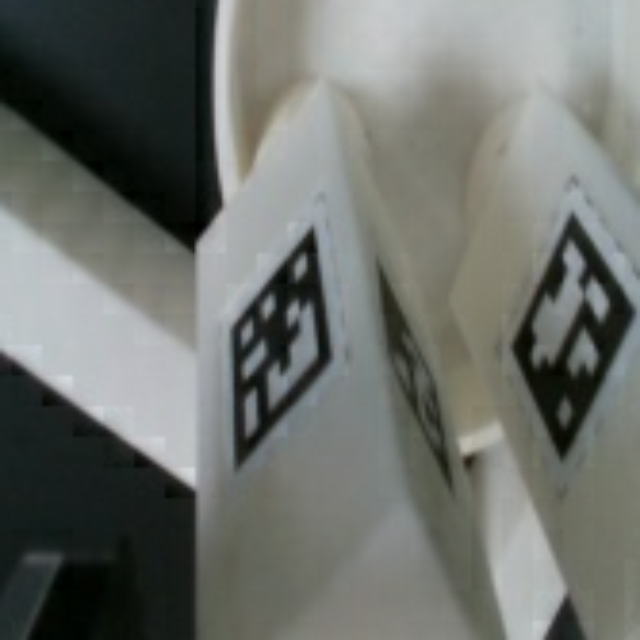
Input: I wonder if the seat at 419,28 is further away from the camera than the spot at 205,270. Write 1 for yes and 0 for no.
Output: 1
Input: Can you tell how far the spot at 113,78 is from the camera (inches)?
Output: 6.4 inches
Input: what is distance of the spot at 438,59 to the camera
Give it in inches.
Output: 6.0 inches
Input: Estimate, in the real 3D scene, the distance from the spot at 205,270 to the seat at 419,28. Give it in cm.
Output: 6.6 centimetres
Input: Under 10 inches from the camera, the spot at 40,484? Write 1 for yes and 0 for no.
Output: 1
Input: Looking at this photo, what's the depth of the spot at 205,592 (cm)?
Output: 9.2 centimetres
